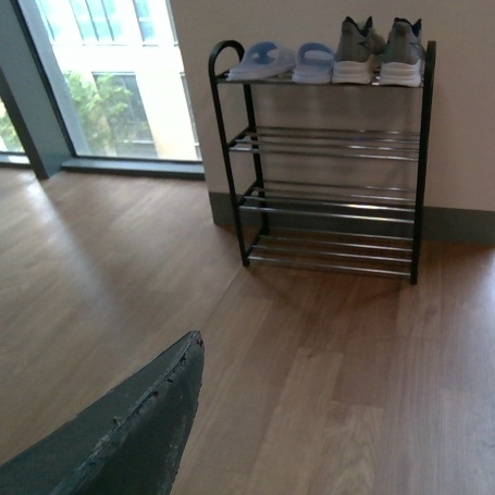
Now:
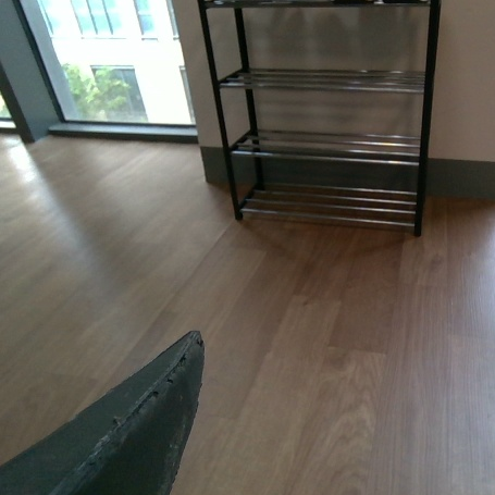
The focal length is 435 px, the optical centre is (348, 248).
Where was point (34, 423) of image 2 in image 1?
hidden
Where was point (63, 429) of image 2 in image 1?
on the gripper
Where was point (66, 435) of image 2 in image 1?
on the gripper
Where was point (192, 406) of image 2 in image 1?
on the gripper
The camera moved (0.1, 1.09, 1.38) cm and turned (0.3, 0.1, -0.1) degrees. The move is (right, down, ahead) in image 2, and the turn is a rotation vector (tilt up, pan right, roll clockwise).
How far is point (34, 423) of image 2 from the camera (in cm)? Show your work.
Match in image 1: hidden, so can't triangulate
Estimated depth ≈ 65.8 cm
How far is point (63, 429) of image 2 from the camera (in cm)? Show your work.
Match in image 1: it moves with the camera, so can't triangulate
Estimated depth ≈ 6.5 cm
